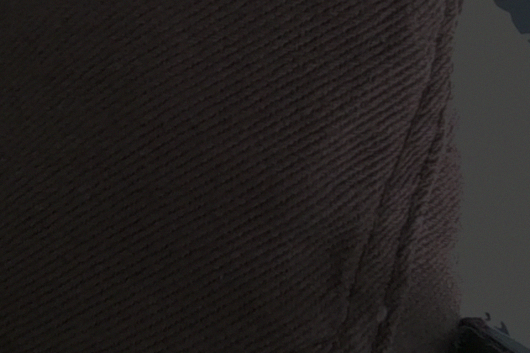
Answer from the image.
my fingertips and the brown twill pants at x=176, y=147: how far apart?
approximately 1.7 in
